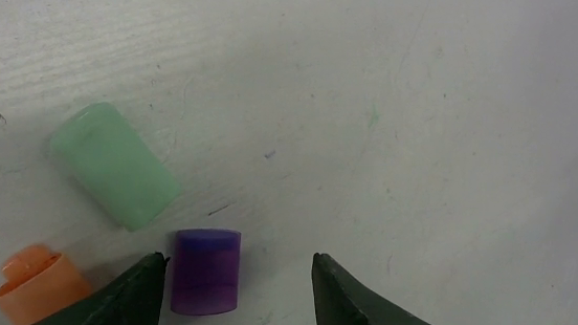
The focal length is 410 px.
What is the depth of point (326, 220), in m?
0.197
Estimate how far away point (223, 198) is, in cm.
16.8
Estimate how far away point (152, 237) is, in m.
0.156
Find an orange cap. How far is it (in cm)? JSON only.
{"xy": [43, 284], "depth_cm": 12.4}
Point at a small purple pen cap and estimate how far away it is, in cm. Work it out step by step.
Pixel: (205, 269)
Edges: (203, 314), (208, 229)
Size in pixels = √((208 − 203)² + (314 − 229)²) = 85 px
True size ≈ 3.3 cm
Distance from the camera = focal length × true size ÷ size in pixels = 410 × 3.3 ÷ 85 = 15.9 cm
